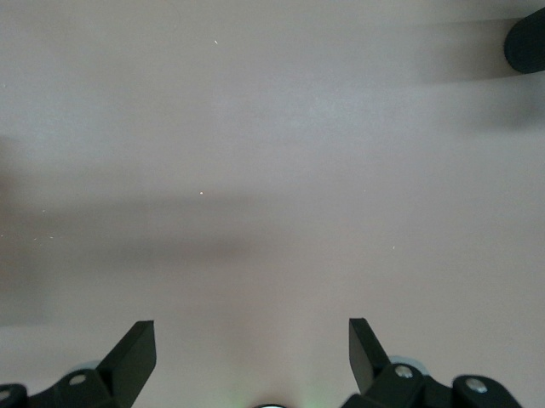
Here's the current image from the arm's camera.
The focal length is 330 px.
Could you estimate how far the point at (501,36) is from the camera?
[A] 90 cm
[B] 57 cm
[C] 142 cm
[B]
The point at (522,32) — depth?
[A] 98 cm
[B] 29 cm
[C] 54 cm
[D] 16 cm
[C]
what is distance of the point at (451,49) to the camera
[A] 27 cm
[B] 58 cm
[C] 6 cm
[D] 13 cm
[B]
